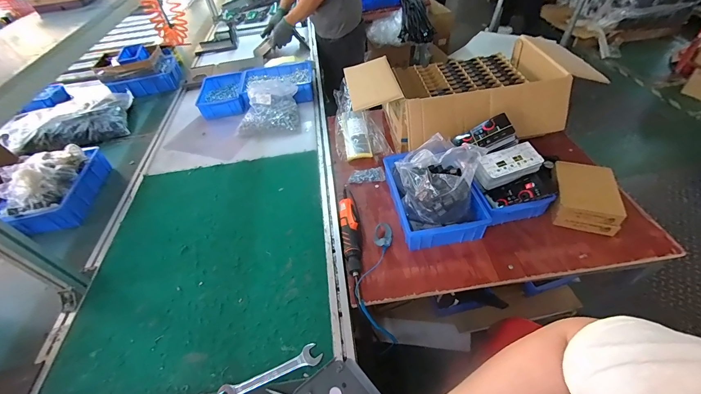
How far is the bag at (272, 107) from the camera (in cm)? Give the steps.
Opposite edges: (238, 127), (300, 127)
Real size ≈ 23.3 cm
Apparent size = 300 - 238 = 62 px
Focal length ≈ 310 px
Depth = focal length · real size / apparent size = 310 · 23.3 / 62 = 116.5 cm
